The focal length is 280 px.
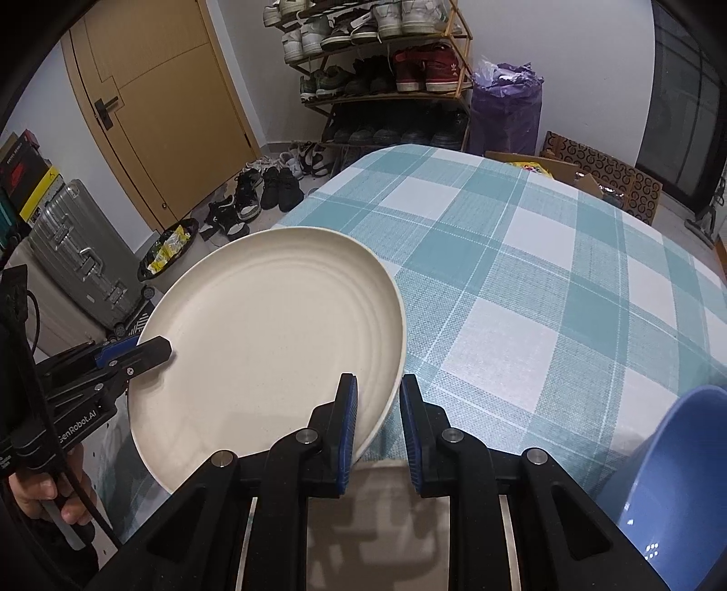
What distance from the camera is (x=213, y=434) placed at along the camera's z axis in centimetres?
14.1

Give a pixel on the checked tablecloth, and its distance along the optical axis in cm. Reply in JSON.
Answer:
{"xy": [522, 282], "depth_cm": 22.3}

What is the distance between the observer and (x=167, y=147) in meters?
1.08

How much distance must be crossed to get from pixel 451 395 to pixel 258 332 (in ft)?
0.45

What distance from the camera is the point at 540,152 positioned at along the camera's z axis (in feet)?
2.49

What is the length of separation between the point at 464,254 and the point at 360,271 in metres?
0.12

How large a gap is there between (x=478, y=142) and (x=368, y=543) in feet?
2.94

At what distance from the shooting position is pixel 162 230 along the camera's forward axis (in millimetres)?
1325

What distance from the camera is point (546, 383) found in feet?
0.56

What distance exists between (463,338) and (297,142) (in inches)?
65.43

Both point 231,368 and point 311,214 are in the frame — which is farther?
point 311,214

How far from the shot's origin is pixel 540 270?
8.97 inches

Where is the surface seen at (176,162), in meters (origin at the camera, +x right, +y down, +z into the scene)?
(-1.230, -0.939, 1.189)

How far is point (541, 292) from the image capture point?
8.41 inches

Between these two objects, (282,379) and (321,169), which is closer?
(282,379)

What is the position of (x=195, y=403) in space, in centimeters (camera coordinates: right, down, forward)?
(-12.3, 6.1, 15.4)

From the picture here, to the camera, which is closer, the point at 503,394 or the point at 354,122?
the point at 503,394

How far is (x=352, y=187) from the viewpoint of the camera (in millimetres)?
347
